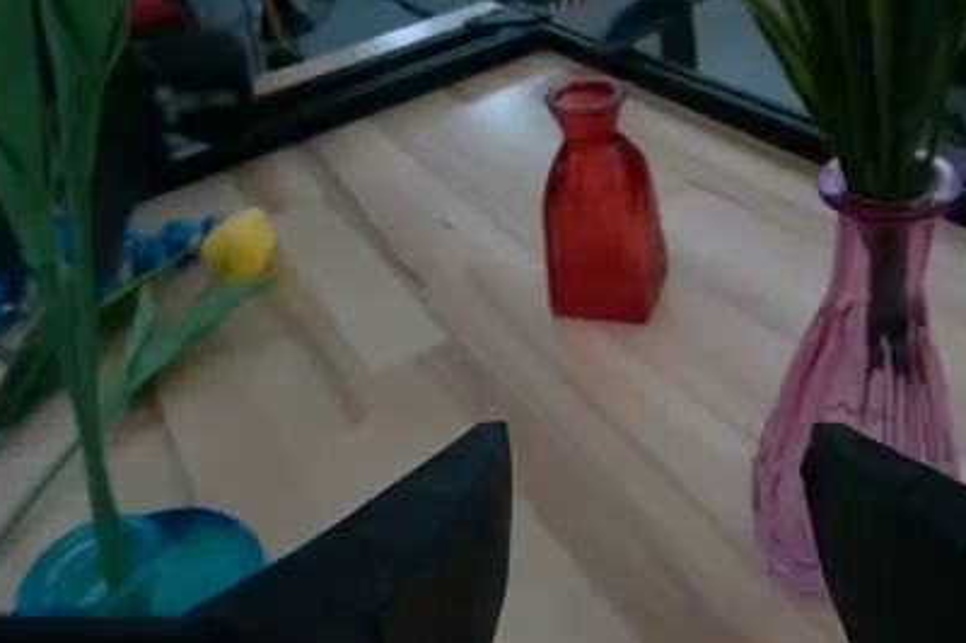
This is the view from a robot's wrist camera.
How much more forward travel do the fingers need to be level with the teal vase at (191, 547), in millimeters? 77 millimetres
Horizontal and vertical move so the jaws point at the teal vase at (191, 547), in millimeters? 118 millimetres to the left and 74 millimetres down
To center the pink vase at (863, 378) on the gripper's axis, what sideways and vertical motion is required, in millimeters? 60 millimetres to the right and 31 millimetres down
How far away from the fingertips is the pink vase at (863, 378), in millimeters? 114 millimetres
